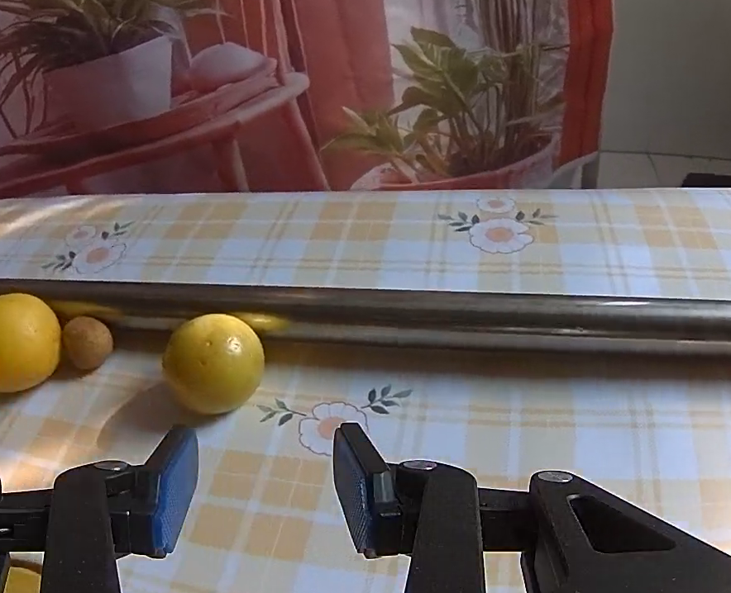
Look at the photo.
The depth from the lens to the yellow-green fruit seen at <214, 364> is 267mm.
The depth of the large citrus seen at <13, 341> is 280mm.
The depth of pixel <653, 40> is 1103mm.
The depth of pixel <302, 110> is 718mm.
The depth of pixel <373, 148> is 796mm.
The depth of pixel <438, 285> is 339mm.
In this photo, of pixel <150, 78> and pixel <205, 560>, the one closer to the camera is pixel <205, 560>.
